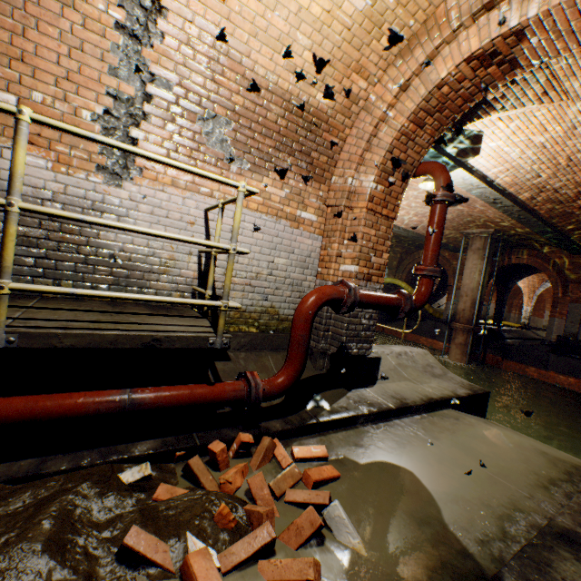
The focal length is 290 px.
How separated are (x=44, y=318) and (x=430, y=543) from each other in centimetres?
303

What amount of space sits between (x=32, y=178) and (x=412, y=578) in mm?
4182

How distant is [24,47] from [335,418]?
4.49 meters

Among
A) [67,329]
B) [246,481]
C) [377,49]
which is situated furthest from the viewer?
[377,49]

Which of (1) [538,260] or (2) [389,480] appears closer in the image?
(2) [389,480]

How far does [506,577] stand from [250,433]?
1.86 m

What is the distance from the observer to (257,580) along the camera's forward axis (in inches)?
58.2

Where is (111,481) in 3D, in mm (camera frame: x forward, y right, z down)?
(1862, -1149, 1225)

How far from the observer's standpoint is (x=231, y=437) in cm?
249

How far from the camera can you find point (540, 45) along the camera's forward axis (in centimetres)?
288

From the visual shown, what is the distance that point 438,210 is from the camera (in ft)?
12.8

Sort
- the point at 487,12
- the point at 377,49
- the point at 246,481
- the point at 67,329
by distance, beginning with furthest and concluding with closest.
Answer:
1. the point at 377,49
2. the point at 487,12
3. the point at 246,481
4. the point at 67,329

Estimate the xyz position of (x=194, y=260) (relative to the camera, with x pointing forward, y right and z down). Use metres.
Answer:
(3.57, -1.18, -0.36)

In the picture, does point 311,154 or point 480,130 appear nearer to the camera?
point 311,154

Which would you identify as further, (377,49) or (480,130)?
(480,130)

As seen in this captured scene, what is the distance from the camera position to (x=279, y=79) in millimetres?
3459

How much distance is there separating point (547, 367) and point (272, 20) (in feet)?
49.7

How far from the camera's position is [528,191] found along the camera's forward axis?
7.45 m

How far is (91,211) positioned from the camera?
2953 millimetres

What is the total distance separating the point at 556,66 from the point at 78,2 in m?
5.68

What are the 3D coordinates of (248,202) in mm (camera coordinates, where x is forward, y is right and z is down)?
(3828, -556, -1154)

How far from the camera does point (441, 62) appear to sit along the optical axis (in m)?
3.28

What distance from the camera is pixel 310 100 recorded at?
3730 millimetres
